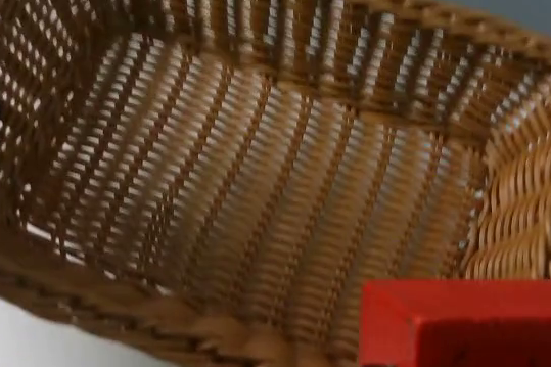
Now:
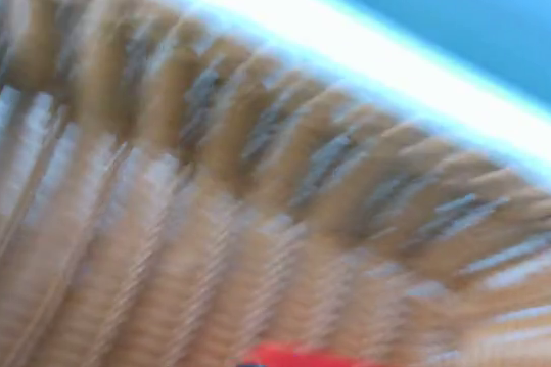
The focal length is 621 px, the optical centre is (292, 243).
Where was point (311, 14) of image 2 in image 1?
hidden
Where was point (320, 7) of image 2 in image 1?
out of view
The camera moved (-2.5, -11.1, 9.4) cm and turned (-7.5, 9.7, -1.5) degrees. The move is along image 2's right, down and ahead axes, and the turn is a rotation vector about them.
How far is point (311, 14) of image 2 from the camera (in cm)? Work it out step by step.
Same point in image 1: hidden, so can't triangulate
Depth: about 36.8 cm
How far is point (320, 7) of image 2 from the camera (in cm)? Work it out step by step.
Same point in image 1: out of view, so can't triangulate
Depth: about 37.1 cm
